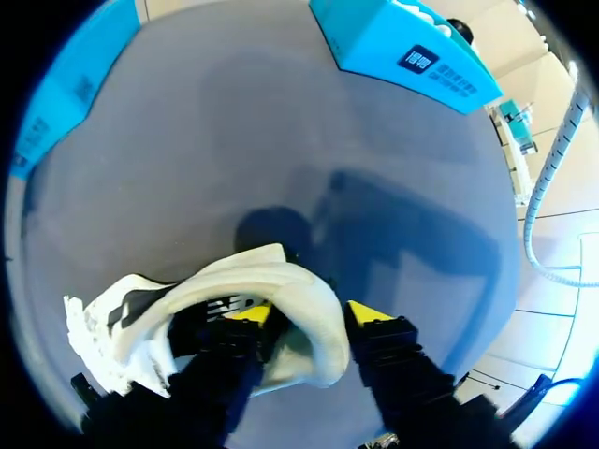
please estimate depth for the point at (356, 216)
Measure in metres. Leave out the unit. 0.204
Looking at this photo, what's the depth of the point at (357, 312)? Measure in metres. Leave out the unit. 0.099
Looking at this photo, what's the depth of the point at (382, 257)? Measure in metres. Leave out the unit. 0.211
